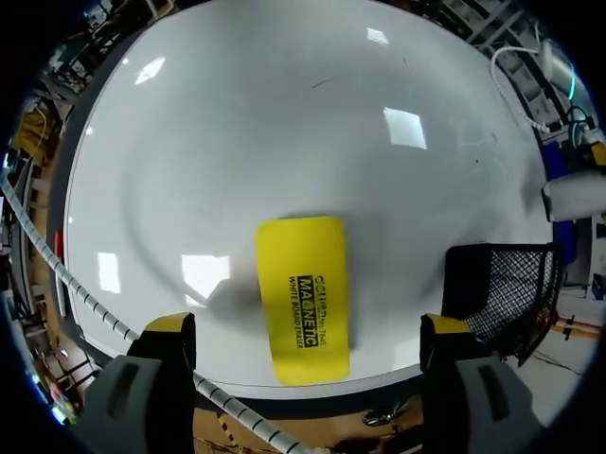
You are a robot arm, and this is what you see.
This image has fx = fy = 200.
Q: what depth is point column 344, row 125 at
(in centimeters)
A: about 13.9 centimeters
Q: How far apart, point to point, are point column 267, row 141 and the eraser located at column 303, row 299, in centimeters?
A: about 11.1 centimeters
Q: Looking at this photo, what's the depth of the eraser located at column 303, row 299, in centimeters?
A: about 10.6 centimeters
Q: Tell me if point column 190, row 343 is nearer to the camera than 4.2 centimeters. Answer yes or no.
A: no
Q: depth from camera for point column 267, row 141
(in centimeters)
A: about 13.4 centimeters
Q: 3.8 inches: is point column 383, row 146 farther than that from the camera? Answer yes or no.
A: yes
